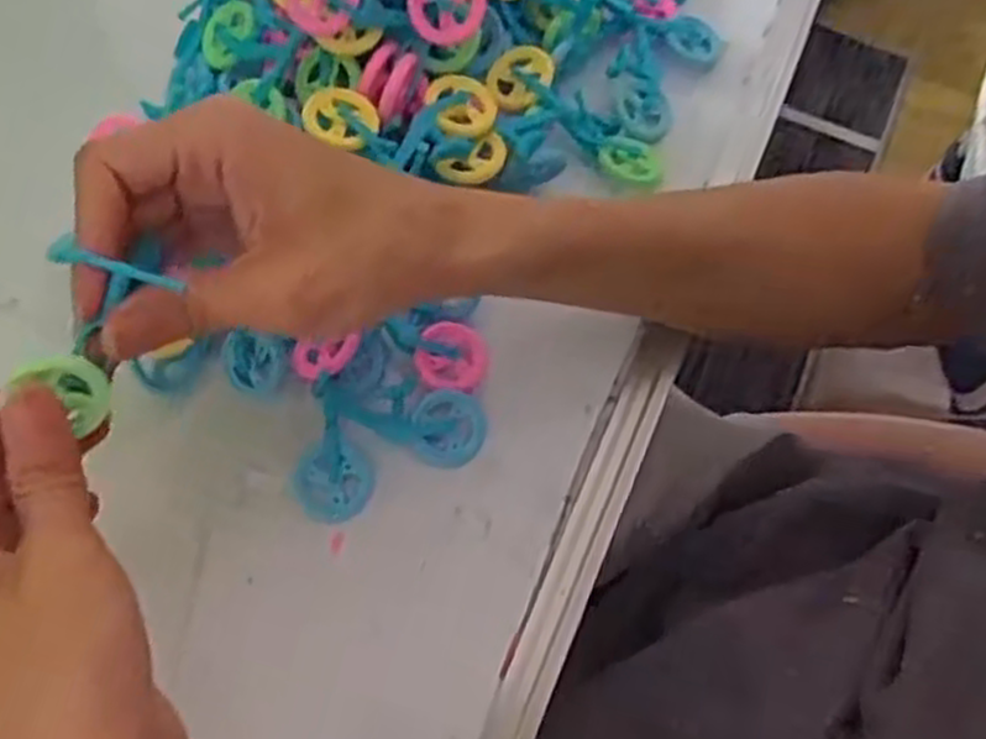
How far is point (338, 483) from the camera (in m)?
0.35
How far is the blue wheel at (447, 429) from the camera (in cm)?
36.4
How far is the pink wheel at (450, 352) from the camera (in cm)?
36.9
